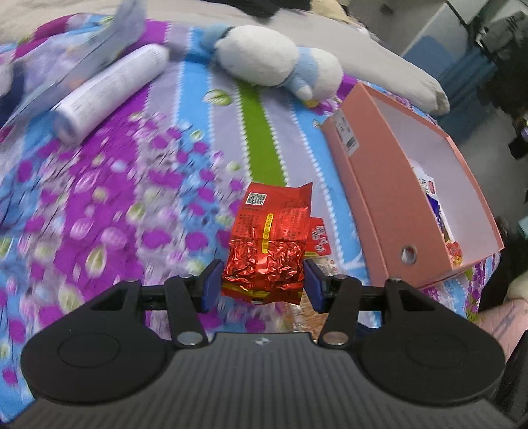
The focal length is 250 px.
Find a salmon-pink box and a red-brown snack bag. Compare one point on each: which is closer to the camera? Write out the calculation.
Salmon-pink box: pixel (373, 136), depth ≈ 30.9 cm
Red-brown snack bag: pixel (263, 271), depth ≈ 14.9 cm
Compare the depths: 14.9 < 30.9
Closer: red-brown snack bag
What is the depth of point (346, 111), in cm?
36.2
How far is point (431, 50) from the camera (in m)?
1.261
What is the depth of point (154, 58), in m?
0.290
